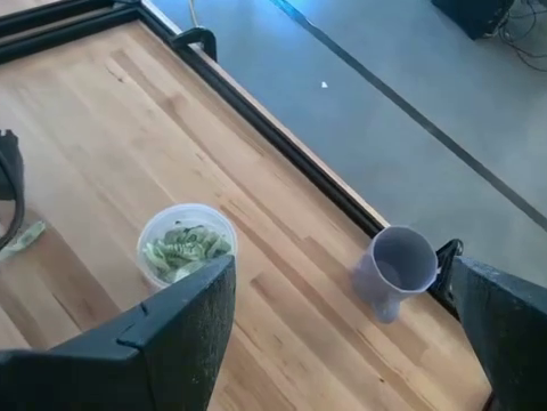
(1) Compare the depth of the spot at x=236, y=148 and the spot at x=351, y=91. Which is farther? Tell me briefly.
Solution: The spot at x=351, y=91 lies farther out.
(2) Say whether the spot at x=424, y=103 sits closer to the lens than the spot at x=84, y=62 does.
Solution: no
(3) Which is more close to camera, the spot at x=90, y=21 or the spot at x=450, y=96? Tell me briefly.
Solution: The spot at x=90, y=21 is in front.
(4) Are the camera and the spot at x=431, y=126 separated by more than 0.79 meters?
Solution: yes
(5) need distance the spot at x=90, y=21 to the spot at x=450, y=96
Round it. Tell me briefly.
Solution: Close to 1.9 meters.
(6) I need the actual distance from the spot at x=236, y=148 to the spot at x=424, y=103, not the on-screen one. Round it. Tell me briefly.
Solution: I get 1.7 meters.
